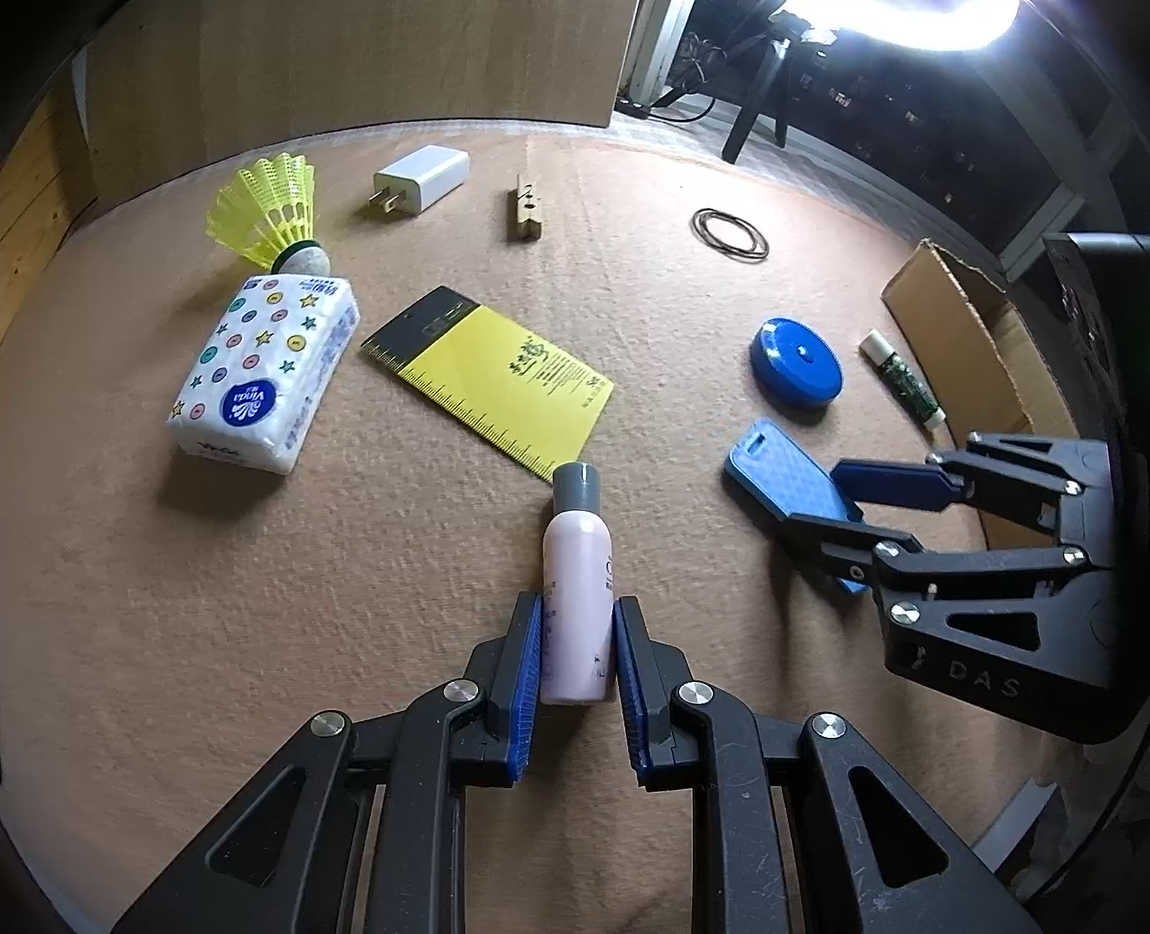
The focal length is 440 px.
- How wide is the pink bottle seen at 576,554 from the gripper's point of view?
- It measures about 1.9 centimetres.
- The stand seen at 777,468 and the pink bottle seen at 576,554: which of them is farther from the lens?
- Probably the stand.
